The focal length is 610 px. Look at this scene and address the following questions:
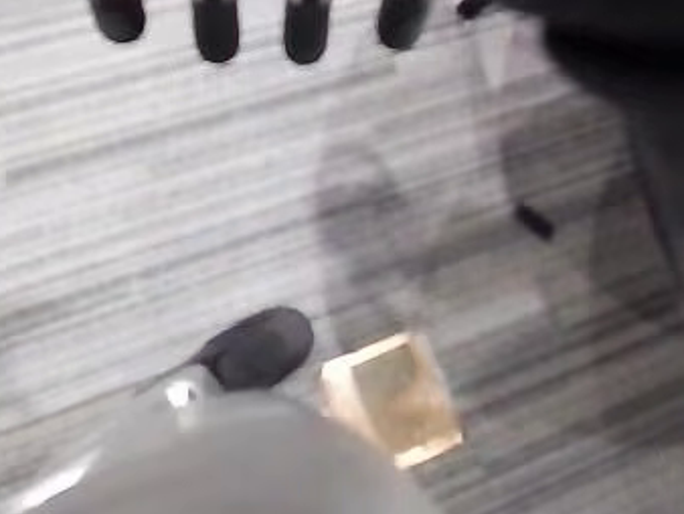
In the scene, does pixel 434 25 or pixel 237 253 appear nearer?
pixel 237 253

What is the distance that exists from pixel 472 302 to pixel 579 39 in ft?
1.84

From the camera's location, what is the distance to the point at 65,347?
54.8cm

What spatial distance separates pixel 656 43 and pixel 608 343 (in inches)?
24.94

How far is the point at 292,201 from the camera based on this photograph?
61.3 cm

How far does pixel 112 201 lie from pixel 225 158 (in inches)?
4.67

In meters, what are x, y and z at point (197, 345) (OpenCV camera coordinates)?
(-0.137, 0.082, 0.575)

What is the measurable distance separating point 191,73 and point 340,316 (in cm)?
29.0

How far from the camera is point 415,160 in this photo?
647 mm

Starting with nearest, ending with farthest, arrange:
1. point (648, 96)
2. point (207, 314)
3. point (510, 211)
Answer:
point (648, 96), point (207, 314), point (510, 211)

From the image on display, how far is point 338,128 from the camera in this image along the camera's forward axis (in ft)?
2.08

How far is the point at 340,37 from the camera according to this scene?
64.8 centimetres

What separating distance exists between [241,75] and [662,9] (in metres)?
0.58

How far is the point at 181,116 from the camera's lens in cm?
59.8

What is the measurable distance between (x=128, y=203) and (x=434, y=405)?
0.35m

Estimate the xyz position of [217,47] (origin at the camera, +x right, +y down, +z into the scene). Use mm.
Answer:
(-34, -57, 160)

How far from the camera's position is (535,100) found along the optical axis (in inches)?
27.01

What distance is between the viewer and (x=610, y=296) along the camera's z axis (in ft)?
2.19

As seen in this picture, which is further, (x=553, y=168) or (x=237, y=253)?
(x=553, y=168)

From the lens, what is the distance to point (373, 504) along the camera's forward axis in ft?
0.73

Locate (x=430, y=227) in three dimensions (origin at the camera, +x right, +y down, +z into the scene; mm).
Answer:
(89, -32, 640)

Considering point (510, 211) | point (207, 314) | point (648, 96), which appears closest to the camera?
point (648, 96)
